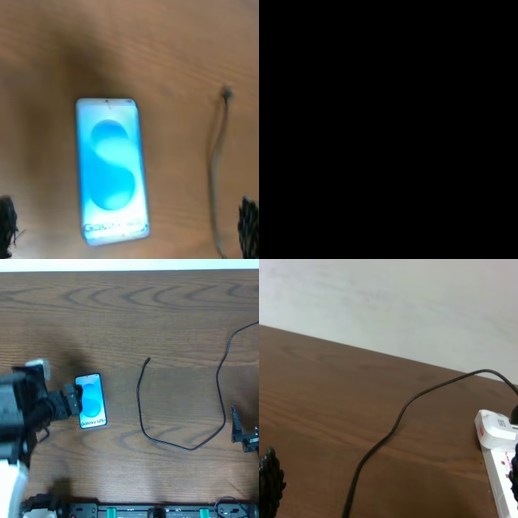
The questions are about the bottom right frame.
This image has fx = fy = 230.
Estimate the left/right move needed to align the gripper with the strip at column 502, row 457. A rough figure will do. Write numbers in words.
right fifteen centimetres
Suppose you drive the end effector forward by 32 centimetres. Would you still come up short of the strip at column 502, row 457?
no
